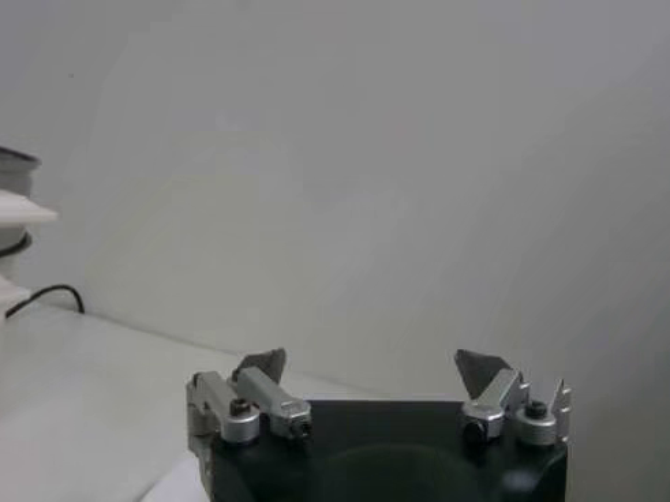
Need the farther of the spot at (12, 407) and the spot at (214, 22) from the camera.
spot at (214, 22)
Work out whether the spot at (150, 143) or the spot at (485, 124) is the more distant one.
spot at (150, 143)
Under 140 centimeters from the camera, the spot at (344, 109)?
yes
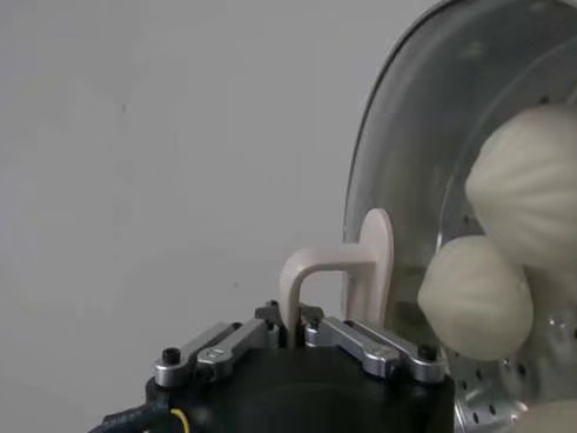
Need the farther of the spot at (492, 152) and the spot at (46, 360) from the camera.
spot at (46, 360)
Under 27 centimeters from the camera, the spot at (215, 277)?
no
